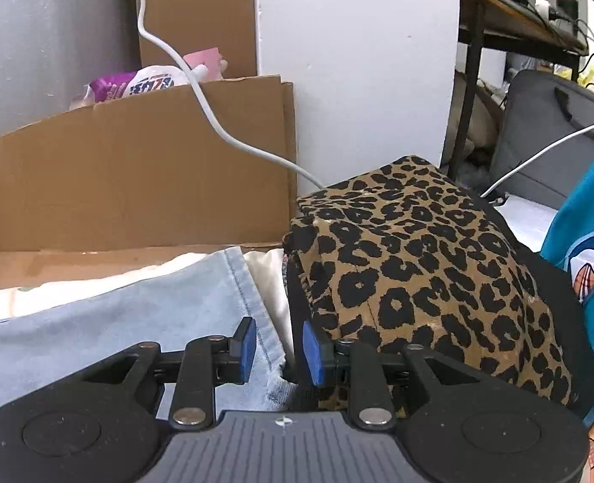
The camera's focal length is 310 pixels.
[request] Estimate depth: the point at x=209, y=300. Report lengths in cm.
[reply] 30.4
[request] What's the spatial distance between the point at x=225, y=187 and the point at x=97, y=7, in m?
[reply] 0.485
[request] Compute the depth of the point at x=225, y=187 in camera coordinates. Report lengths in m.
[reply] 0.364
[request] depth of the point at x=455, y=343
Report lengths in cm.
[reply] 16.0
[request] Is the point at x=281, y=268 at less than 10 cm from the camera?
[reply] no
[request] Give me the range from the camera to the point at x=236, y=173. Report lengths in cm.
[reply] 35.4
